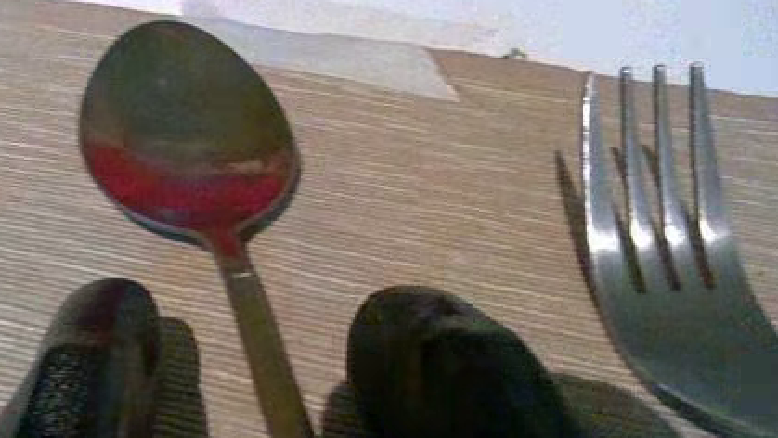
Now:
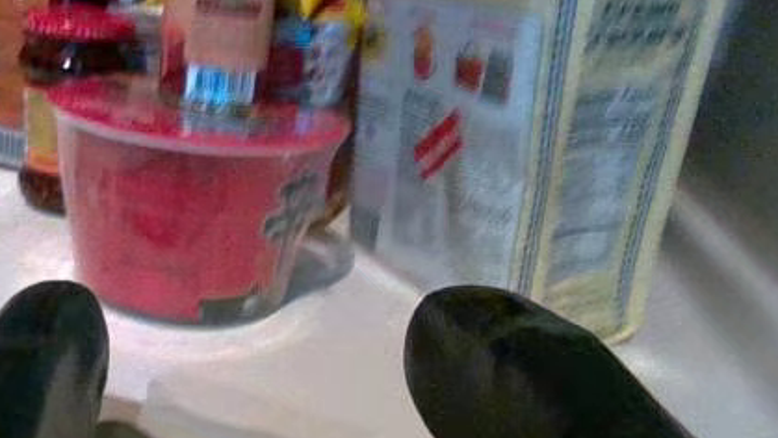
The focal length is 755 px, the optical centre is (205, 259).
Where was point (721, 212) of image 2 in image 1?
out of view
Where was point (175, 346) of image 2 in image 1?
out of view
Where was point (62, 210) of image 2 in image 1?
out of view
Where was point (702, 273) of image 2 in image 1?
out of view
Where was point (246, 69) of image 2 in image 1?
out of view
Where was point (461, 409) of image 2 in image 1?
on the gripper
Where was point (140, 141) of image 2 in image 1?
out of view
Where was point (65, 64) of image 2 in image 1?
out of view
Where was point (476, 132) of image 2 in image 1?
out of view
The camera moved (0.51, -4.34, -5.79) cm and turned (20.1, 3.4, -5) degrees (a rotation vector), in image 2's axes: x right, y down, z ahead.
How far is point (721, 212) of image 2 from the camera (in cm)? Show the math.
Match in image 1: out of view, so can't triangulate
Depth ≈ 39.9 cm
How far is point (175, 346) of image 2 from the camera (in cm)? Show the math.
Match in image 1: out of view, so can't triangulate
Depth ≈ 30.5 cm
